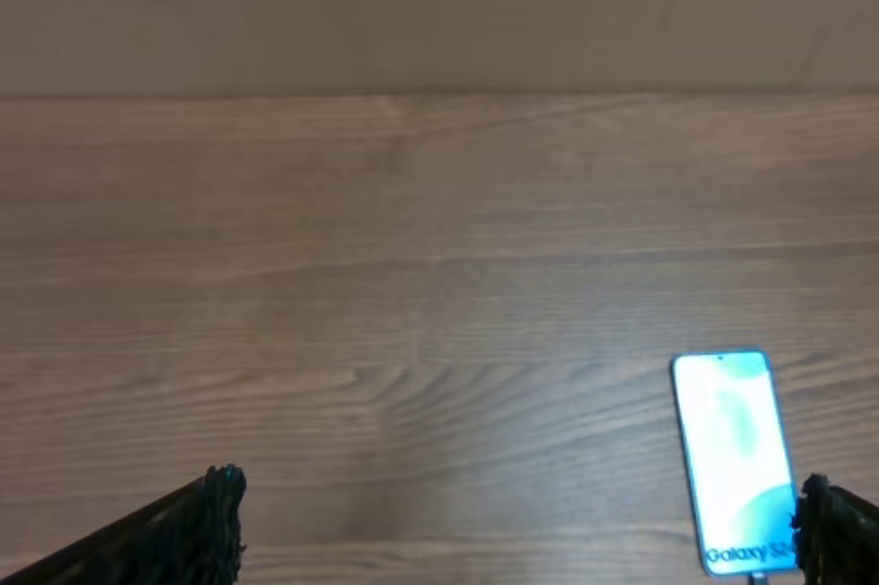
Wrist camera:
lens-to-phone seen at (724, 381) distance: 45.0 cm
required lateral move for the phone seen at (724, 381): right
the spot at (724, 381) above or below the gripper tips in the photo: above
